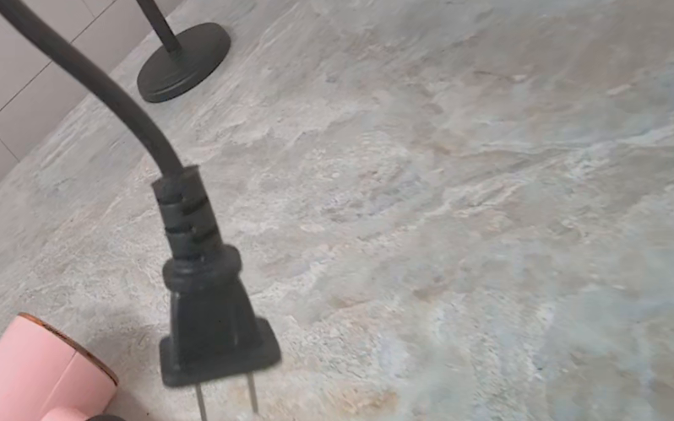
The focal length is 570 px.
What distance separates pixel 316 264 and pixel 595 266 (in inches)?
5.39

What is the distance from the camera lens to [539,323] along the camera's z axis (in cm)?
29.2

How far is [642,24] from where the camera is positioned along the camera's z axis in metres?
0.399

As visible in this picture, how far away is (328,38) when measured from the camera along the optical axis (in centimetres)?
53.7

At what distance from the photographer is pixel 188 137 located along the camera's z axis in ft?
1.714

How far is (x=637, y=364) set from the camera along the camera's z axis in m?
0.270

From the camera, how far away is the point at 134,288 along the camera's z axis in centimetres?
40.7

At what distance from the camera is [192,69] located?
58.5 cm

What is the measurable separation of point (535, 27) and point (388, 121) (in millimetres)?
109

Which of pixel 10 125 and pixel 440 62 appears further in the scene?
pixel 10 125

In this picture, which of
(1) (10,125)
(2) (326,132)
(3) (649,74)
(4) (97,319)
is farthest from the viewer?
(1) (10,125)

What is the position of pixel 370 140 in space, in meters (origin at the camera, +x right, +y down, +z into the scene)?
(0.019, -0.045, 0.420)

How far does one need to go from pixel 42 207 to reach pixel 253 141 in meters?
0.257

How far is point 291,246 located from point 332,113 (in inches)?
4.86

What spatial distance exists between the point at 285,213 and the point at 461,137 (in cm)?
11.8

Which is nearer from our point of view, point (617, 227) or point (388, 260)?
point (617, 227)

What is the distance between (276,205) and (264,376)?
12.8 centimetres

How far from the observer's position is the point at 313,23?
569mm

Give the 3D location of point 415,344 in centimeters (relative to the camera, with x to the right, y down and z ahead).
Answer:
(3.4, 6.1, 30.4)

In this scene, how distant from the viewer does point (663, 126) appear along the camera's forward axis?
344mm

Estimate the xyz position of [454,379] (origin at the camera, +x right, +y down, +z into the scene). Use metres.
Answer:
(0.048, 0.071, 0.287)

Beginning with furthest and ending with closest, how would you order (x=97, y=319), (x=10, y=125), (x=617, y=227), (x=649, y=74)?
1. (x=10, y=125)
2. (x=97, y=319)
3. (x=649, y=74)
4. (x=617, y=227)

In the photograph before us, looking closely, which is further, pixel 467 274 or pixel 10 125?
pixel 10 125
